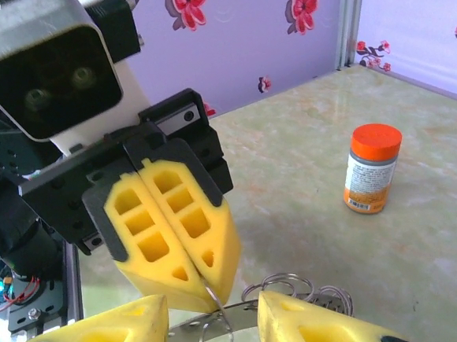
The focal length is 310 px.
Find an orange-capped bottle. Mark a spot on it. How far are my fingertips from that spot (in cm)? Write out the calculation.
Where the fingertips would meet: at (212, 307), depth ≈ 9.3 cm
Orange-capped bottle: at (375, 145), depth ≈ 33.8 cm
Forward = object depth − fingertip depth = 33.8 − 9.3 = 24.5 cm
Right of the fingertips ≈ 18.5 cm
Down from the fingertips ≈ -8.3 cm
Total distance = √(forward² + right² + down²) = √(24.5² + 18.5² + (-8.3)²) = 31.8 cm
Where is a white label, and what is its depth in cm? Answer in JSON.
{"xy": [365, 178], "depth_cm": 36.6}
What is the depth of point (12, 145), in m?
0.228
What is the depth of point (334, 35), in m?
0.767
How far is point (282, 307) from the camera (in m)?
0.080
